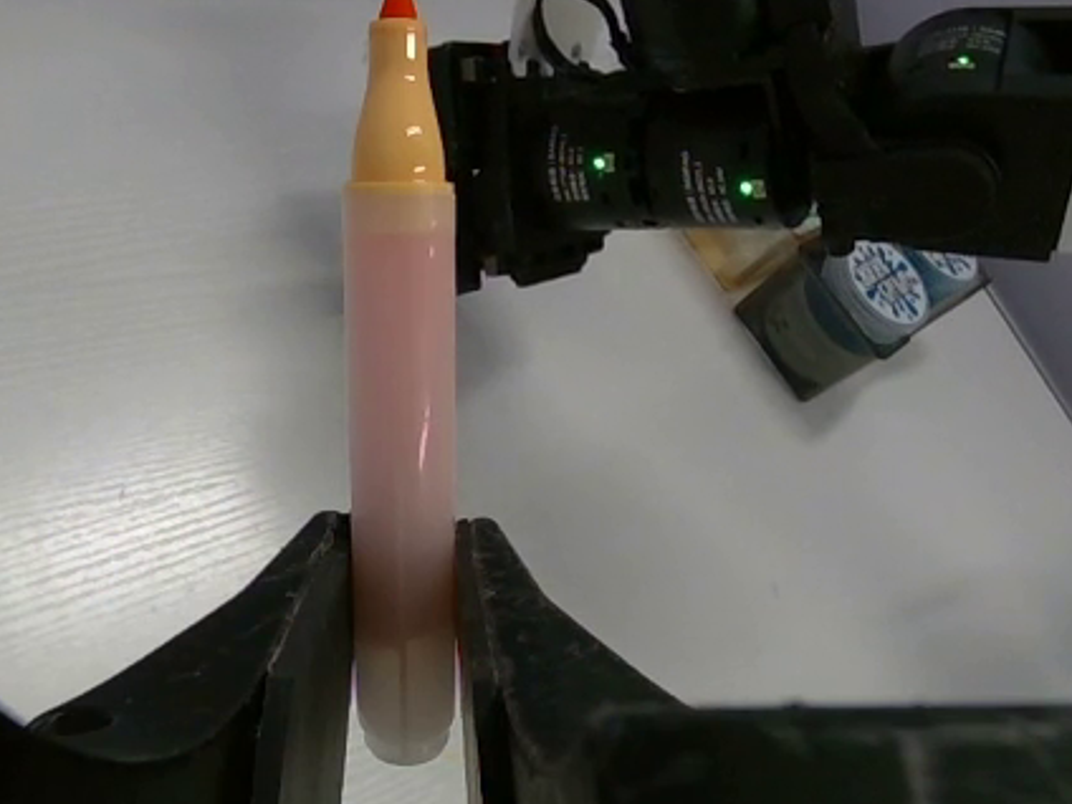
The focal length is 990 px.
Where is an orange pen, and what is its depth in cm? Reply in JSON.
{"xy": [395, 198], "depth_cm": 11.8}
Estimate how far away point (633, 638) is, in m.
0.465
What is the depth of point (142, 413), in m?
0.405
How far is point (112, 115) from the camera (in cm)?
46.3
